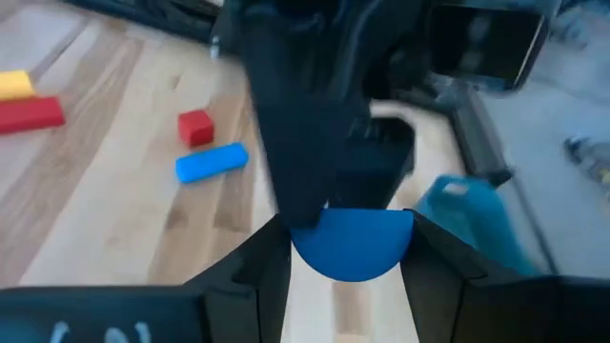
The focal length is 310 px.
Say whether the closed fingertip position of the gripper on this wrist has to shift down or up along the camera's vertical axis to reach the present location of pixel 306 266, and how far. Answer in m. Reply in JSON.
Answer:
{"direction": "down", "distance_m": 0.079}

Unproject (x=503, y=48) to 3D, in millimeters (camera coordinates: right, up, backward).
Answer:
(89, 57, -138)

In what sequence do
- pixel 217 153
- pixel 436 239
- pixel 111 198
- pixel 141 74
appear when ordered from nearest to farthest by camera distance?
pixel 436 239 < pixel 111 198 < pixel 217 153 < pixel 141 74

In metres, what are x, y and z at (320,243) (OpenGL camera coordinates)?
(0.004, -0.022, -0.099)

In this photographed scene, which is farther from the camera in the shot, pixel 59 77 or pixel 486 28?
pixel 59 77

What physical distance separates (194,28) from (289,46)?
43.6 centimetres

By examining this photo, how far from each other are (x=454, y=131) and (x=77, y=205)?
0.57m

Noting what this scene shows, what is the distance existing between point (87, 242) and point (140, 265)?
0.05 meters

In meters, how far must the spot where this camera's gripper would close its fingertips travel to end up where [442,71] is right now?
0.11

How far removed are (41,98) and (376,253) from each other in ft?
1.28

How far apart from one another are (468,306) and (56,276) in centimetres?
30.9

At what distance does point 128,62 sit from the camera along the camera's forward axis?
408 mm

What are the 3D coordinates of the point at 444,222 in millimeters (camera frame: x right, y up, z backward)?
(189, -66, -421)

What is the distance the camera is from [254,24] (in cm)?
10.0

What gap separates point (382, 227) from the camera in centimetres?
9.9

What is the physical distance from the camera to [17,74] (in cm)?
31.4

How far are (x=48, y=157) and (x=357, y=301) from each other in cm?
34.6

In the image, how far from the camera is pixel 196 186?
1.108 feet

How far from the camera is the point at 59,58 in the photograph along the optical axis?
0.38 metres

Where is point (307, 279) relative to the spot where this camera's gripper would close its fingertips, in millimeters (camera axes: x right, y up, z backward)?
(-10, -91, -210)

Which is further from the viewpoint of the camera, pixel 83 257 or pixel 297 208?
pixel 83 257

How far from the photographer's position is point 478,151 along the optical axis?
0.53m

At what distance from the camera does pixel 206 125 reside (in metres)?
0.35

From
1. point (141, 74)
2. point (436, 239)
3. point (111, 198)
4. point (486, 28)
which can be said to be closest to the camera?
point (436, 239)

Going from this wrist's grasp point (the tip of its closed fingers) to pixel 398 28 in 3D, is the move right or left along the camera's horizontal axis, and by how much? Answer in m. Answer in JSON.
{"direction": "right", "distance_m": 0.021}

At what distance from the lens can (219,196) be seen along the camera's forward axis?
339mm
